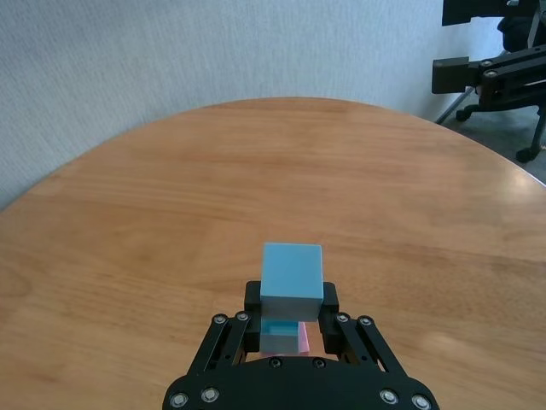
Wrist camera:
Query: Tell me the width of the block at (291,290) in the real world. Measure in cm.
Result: 3 cm
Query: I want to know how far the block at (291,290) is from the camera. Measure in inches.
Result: 6 in
